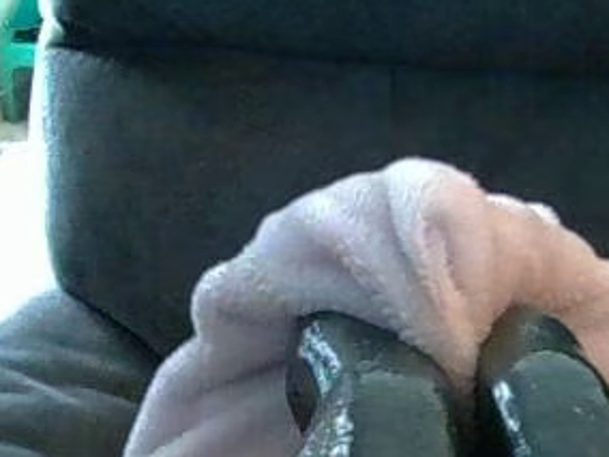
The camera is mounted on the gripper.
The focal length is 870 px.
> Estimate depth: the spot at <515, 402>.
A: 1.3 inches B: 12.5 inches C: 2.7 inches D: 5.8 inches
C: 2.7 inches
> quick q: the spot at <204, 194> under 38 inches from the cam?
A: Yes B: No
A: Yes
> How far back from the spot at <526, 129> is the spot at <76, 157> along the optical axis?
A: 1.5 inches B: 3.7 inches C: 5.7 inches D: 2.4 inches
B: 3.7 inches
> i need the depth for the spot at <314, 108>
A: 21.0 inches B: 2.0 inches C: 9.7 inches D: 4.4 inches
A: 21.0 inches
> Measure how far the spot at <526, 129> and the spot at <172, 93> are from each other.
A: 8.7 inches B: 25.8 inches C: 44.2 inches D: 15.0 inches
A: 8.7 inches
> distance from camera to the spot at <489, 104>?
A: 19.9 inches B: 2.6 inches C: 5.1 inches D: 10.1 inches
A: 19.9 inches
